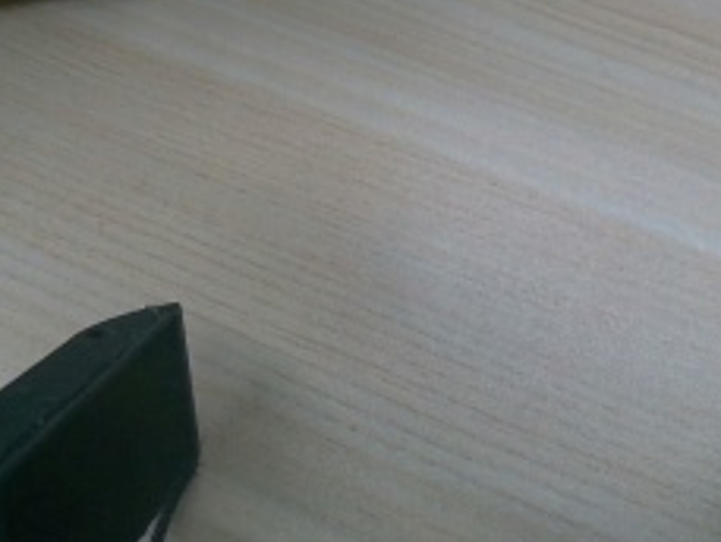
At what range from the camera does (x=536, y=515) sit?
91mm

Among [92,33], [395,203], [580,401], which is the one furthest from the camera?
[92,33]

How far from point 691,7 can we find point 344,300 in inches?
3.76

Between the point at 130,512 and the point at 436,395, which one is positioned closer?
the point at 130,512

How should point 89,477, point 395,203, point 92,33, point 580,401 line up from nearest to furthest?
1. point 89,477
2. point 580,401
3. point 395,203
4. point 92,33

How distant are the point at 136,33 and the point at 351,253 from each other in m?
0.069

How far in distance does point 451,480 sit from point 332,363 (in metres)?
0.025

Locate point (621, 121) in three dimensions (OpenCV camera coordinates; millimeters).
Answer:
(49, -28, 122)

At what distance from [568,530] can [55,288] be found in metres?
0.088

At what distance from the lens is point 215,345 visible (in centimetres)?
11.0

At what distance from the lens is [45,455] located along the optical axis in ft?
0.199

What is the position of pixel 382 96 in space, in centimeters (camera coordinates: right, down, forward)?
(0.5, -3.3, 13.0)

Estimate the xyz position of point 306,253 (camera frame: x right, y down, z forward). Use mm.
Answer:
(-8, -3, 116)

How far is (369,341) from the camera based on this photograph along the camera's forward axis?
0.350 ft

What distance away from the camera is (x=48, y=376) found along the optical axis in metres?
0.069

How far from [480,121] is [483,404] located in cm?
5.4

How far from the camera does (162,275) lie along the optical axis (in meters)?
0.117

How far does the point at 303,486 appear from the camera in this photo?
0.097 metres

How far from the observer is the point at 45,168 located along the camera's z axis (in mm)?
130

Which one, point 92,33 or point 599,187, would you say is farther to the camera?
point 92,33

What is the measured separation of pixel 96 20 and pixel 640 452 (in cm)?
13.2

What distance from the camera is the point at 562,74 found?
0.129 meters
